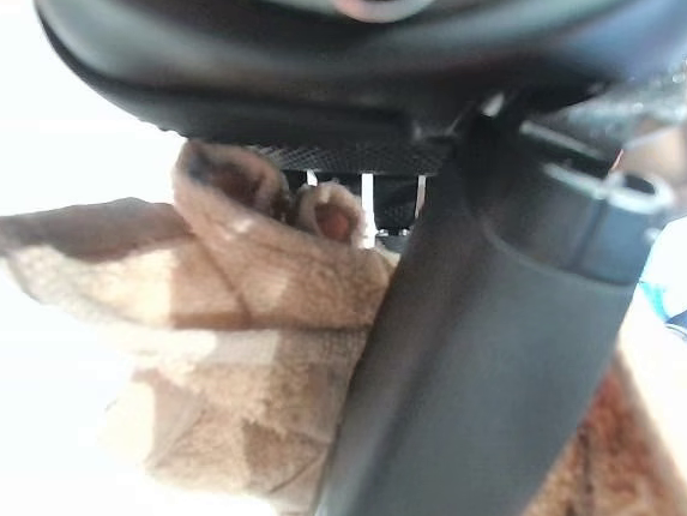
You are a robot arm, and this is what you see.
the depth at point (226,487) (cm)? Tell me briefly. It's about 8.3 cm away.
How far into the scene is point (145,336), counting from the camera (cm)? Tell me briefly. The depth is 7.6 cm.
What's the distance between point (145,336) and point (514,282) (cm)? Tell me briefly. It comes to 7.0 cm.
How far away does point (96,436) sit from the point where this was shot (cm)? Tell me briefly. Approximately 7.8 cm.
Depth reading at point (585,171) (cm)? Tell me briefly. It's about 4.8 cm away.
